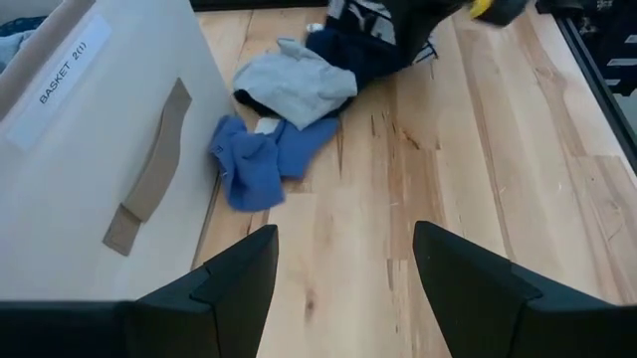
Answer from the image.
The estimated depth of point [496, 76] from the camera is 44 centimeters.
The estimated depth of point [459, 216] from the camera is 33 centimeters.
The estimated depth of point [111, 297] from the camera is 20 centimeters.
The estimated depth of point [601, 44] from the camera is 58 centimeters.
